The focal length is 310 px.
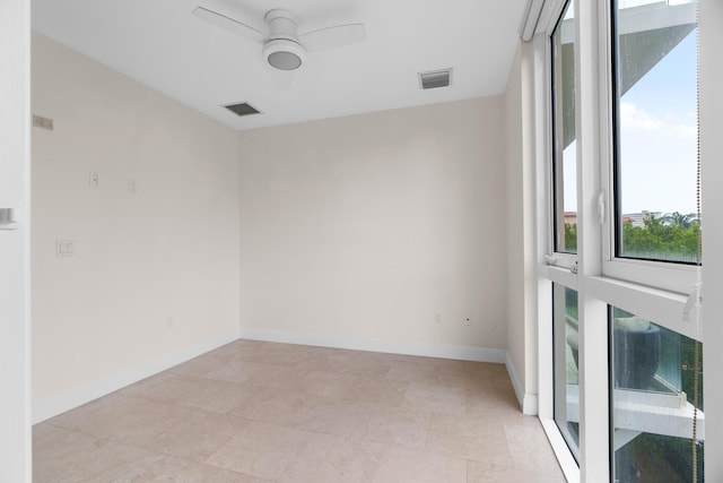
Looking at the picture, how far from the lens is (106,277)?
261 cm

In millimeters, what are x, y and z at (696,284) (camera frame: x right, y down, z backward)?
(751, 96, -705)

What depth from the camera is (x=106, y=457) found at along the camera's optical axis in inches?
70.7

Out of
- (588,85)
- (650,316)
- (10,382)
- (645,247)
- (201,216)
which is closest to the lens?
(10,382)

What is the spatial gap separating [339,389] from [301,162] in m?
2.58

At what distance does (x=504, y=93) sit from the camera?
3117mm

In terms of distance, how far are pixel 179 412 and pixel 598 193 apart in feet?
9.43

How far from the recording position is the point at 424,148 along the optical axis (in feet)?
11.2

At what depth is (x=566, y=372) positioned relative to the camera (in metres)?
1.84

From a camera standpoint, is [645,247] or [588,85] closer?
[645,247]

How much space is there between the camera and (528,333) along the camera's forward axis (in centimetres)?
219

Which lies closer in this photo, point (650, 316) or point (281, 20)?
point (650, 316)

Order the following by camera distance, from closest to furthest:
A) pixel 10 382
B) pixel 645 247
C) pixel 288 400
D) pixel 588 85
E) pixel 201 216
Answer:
1. pixel 10 382
2. pixel 645 247
3. pixel 588 85
4. pixel 288 400
5. pixel 201 216

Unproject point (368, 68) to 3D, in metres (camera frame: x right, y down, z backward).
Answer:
(0.06, -1.48, -2.69)

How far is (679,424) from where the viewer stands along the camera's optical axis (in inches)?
35.7

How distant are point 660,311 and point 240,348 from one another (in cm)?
375

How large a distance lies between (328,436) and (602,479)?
1.40 meters

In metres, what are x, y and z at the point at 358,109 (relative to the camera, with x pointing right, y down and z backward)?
(-0.03, -1.47, -3.50)

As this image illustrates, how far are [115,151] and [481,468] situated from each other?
11.6 ft

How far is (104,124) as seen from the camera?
2.62m

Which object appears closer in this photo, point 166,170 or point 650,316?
point 650,316

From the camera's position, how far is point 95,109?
2.55 meters

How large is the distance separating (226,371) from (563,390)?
276 cm
